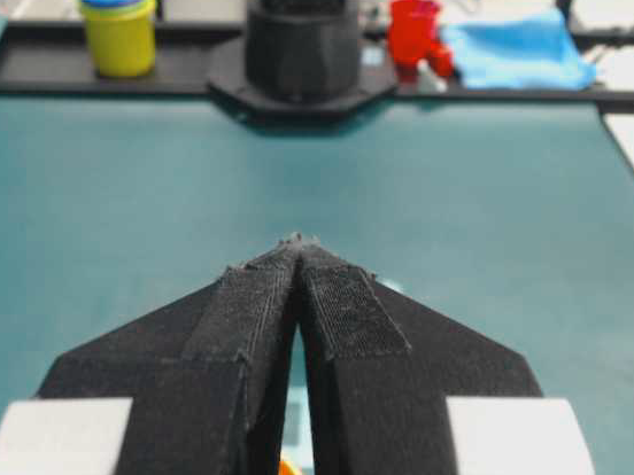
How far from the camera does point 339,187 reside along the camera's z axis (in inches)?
28.19

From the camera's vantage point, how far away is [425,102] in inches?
36.61

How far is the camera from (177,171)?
736mm

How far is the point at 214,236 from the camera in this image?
62.8 centimetres

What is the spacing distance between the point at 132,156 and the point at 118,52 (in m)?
0.237

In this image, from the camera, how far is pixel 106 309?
1.753 feet

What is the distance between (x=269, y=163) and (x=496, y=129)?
0.923ft

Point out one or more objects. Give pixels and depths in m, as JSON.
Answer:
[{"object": "yellow jar", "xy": [120, 25], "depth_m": 0.913}]

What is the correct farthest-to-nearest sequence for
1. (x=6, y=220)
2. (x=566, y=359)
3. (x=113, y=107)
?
(x=113, y=107) → (x=6, y=220) → (x=566, y=359)

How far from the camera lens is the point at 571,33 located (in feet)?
3.606

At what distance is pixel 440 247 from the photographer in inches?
24.58

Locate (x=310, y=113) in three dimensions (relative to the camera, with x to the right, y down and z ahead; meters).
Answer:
(-0.007, -0.145, 0.850)

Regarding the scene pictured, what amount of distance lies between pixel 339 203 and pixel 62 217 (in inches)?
9.95

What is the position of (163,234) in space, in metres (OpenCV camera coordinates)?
(-0.133, -0.002, 0.630)

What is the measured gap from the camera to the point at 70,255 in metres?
0.597

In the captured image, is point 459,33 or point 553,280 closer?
point 553,280

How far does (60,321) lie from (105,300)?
3.8 centimetres

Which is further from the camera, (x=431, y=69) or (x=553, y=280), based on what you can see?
(x=431, y=69)
